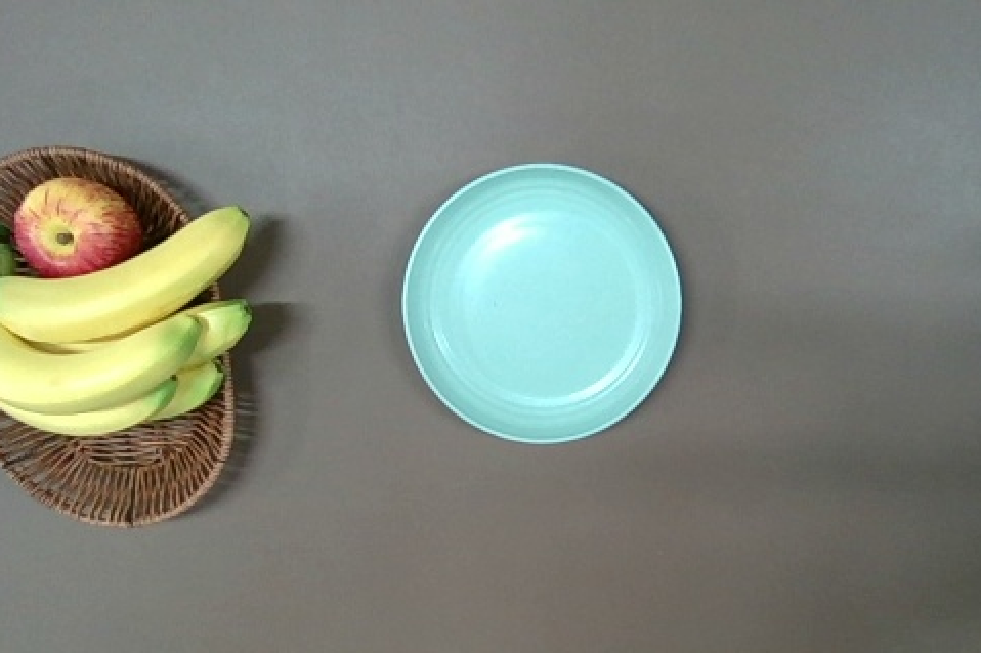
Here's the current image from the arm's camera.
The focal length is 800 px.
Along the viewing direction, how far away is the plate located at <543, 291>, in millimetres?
That's 584 millimetres.
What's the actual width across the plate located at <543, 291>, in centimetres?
About 19.9 centimetres, judging by the image.
